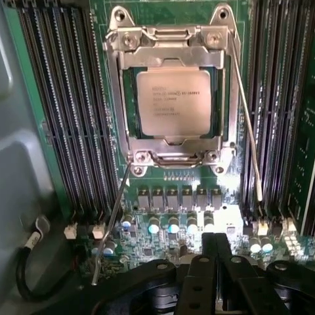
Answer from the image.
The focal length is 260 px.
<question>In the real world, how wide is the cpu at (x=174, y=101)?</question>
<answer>Something like 4.4 centimeters.</answer>
